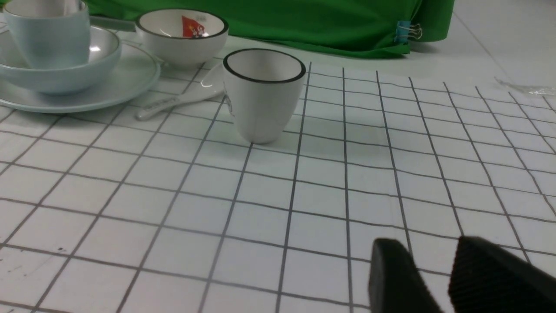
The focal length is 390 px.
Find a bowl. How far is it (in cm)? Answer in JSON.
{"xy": [190, 49], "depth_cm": 47.0}
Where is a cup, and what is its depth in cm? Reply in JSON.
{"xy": [263, 71], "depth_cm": 39.9}
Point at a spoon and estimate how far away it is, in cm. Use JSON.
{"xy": [209, 89], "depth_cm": 46.2}
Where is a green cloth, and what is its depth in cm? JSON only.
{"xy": [340, 27], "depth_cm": 61.4}
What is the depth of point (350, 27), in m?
0.61
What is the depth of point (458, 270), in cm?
9.9
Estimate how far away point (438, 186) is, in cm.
38.3
